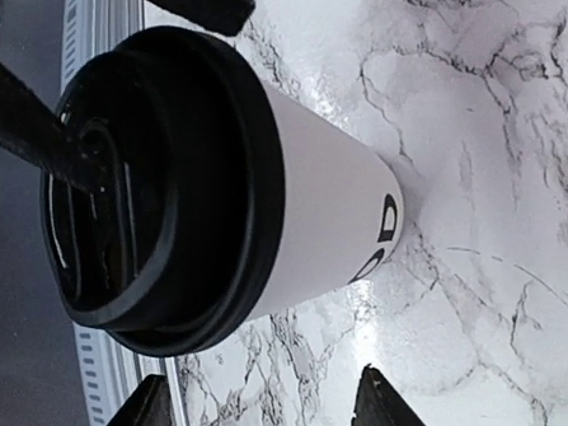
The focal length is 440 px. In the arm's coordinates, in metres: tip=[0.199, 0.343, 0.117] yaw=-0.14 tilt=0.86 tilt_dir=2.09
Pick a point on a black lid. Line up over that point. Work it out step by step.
Black lid: pixel (162, 256)
Going straight down, the gripper lands at: (400, 327)
Error right in the picture ≈ -0.001 m
Error up in the picture ≈ 0.033 m
Picture right, in the arm's axes = (cos(yaw), sin(yaw)) = (cos(-0.14), sin(-0.14)) = (0.990, -0.140)
Picture up, in the arm's axes = (-sin(yaw), cos(yaw)) = (0.140, 0.990)
Move = error right · picture right + error up · picture up = -0.001 · (0.990, -0.140) + 0.033 · (0.140, 0.990) = (0.004, 0.033) m
New position = tip + move = (0.199, 0.343) + (0.004, 0.033) = (0.203, 0.376) m
Length of the move = √(0.004² + 0.033²) = 0.033 m
Lined up before the move (within 0.02 m)? 0.033 ≥ 0.02, so no
